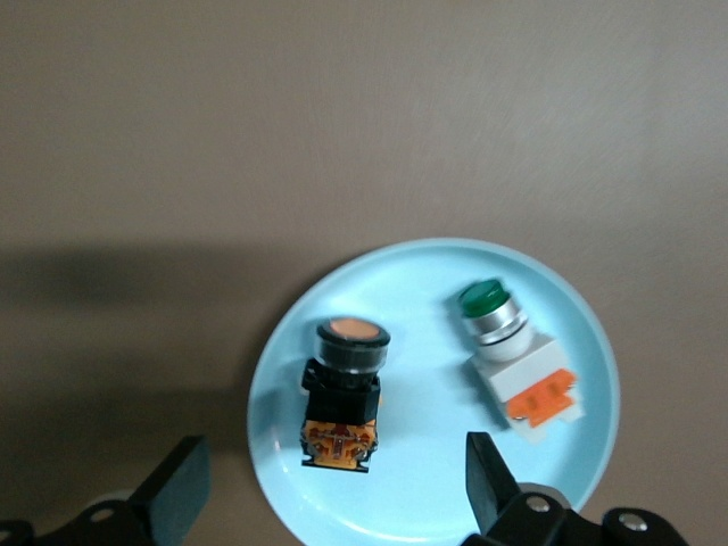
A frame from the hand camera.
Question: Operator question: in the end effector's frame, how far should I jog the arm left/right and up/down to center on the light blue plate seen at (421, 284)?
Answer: right 3.6cm; up 5.4cm

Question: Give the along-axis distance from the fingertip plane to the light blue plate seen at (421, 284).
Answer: 5.8cm

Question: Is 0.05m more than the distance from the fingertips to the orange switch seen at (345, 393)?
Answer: yes

